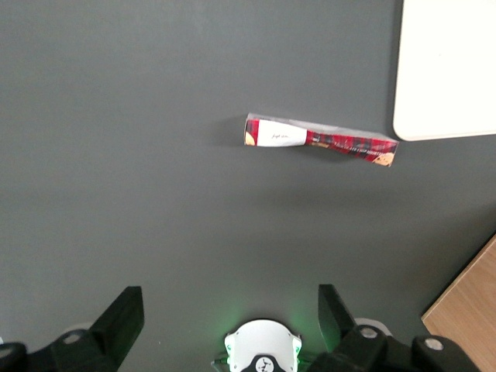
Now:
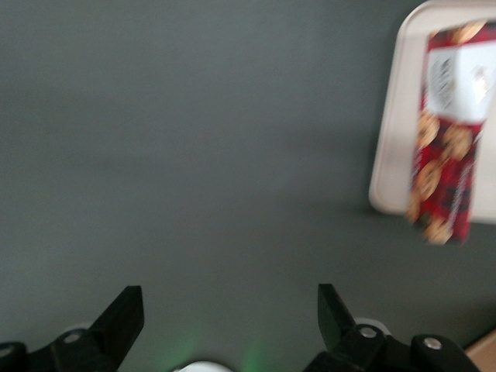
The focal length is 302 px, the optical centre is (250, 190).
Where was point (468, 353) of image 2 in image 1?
[478, 256]
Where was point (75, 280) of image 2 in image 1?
[125, 266]
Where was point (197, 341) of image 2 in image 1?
[248, 301]
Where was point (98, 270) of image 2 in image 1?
[148, 251]
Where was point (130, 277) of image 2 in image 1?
[180, 251]
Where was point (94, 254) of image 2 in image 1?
[144, 236]
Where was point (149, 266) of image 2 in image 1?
[198, 237]
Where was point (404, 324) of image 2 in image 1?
[427, 243]
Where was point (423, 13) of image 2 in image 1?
out of view
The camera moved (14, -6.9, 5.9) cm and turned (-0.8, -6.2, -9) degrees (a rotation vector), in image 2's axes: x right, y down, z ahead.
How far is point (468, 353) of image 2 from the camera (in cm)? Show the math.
In image 1: (478, 256)
Lens distortion: small
Without the rotation = (478, 256) rotated by (0.8, 6.2, 9) degrees = (518, 298)
Parallax in y = 298 - 353 = -55 px
Pixels from centre = 298 - 190 = 108 px
Depth = (focal length * move down - pixels from centre * move ahead) / parallax = (302 * (-6.9) - 108 * 5.9) / (-55) = (-2083.8 - 637.2) / (-55) = -2721 / (-55) = 49.5 cm
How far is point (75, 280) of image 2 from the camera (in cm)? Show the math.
In image 1: (125, 266)
Lens distortion: small
Without the rotation = (125, 266) rotated by (0.8, 6.2, 9) degrees = (153, 242)
Parallax in x = 153 - 75 = 78 px
Pixels from centre = 153 - 250 = -97 px
Depth = (focal length * move right - pixels from centre * move ahead) / parallax = (302 * 14 - (-97) * 5.9) / 78 = (4228 - (-572.3)) / 78 = 4800.3 / 78 = 61.5 cm
